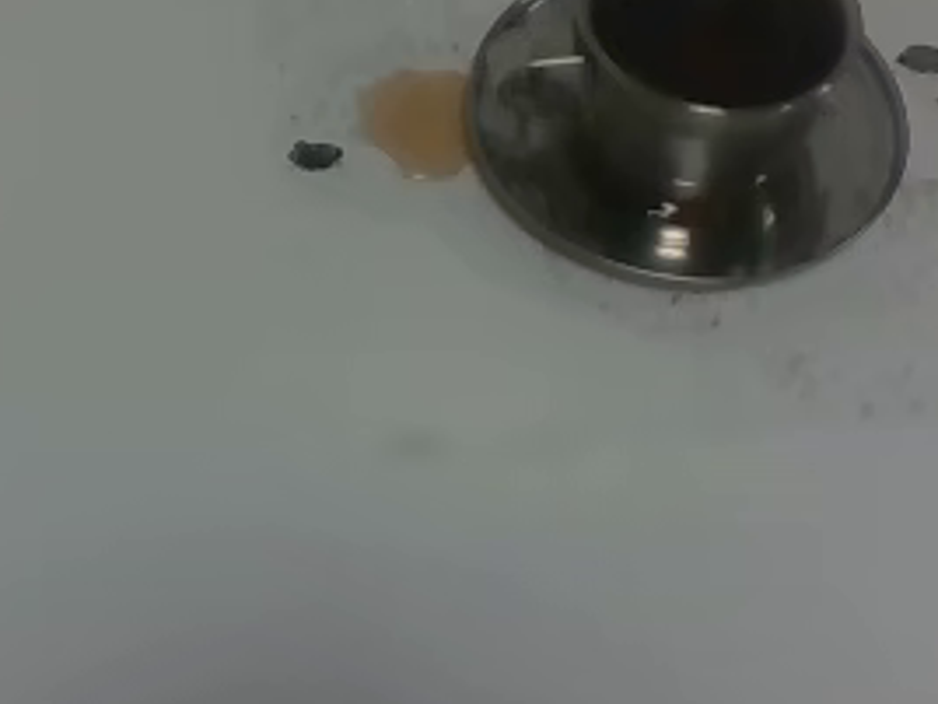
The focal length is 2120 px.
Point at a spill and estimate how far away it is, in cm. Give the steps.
Position in the image: (414, 113)
Edges: (365, 124), (463, 124)
Apparent size = 463 - 365 = 98 px
Actual size: about 2.1 cm
Distance = focal length * actual size / apparent size = 2120 * 2.1 / 98 = 45.4 cm
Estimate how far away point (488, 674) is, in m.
0.384
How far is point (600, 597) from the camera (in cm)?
39.4
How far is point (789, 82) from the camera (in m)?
0.418
